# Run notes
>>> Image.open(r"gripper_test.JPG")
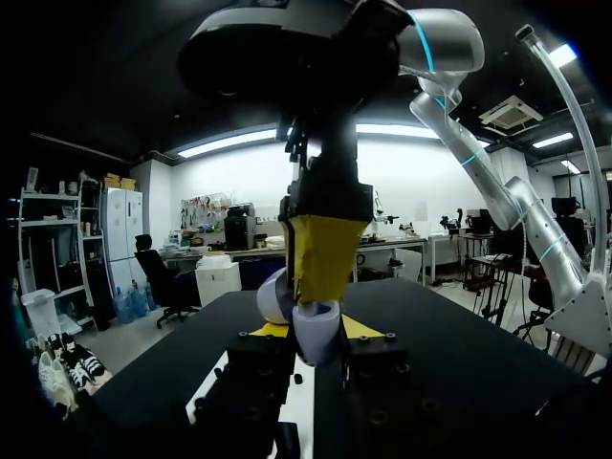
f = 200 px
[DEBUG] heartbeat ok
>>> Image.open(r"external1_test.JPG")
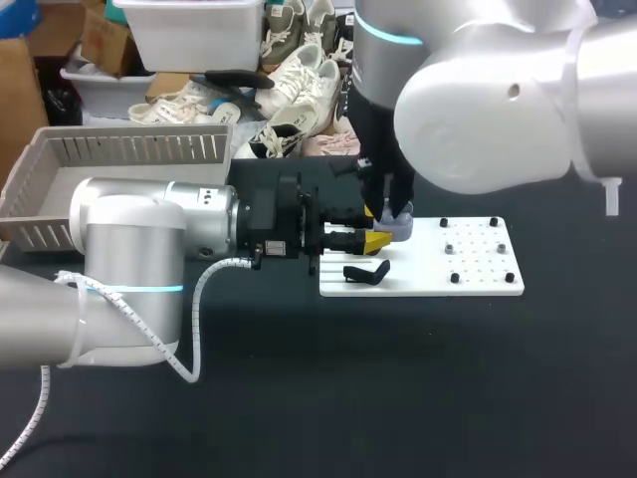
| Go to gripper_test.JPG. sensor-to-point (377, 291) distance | 0.60 meters |
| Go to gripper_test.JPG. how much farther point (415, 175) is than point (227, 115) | 0.49 meters |
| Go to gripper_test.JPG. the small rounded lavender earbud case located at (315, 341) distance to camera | 0.10 meters |
